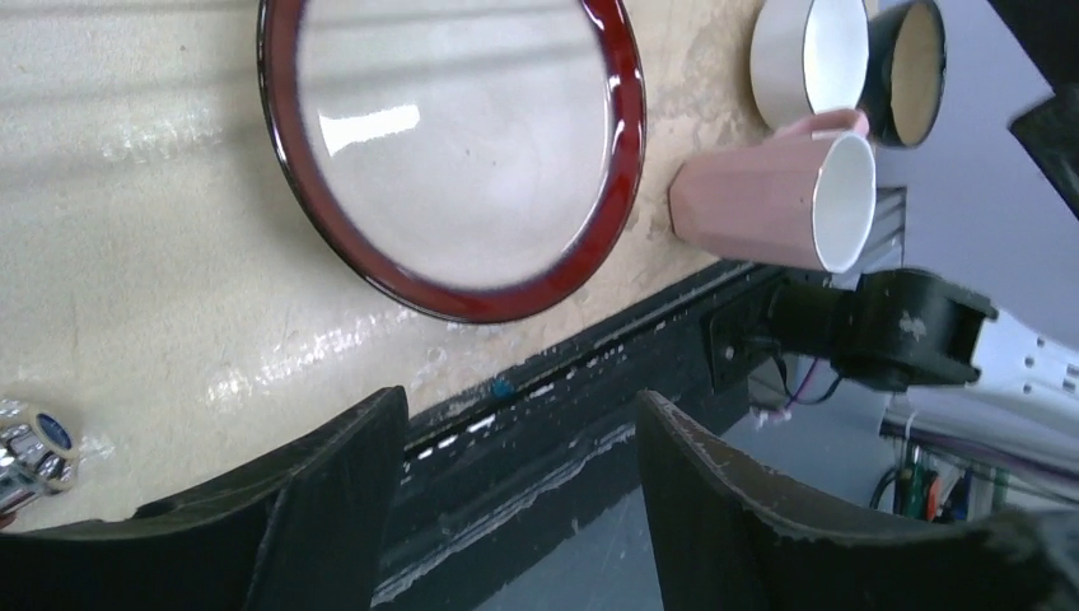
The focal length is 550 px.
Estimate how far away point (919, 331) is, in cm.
37.2
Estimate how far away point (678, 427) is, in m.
0.110
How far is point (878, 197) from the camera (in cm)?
62.5
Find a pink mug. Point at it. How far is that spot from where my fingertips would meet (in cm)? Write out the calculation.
Where the fingertips would meet: at (519, 399), depth ≈ 14.8 cm
Pink mug: at (774, 200), depth ≈ 31.8 cm
Ahead = object depth − fingertip depth = 31.8 − 14.8 = 17.0 cm
Right of the fingertips ≈ 13.9 cm
Down from the fingertips ≈ -8.7 cm
Straight-line distance = √(ahead² + right² + down²) = √(17.0² + 13.9² + (-8.7)²) = 23.6 cm
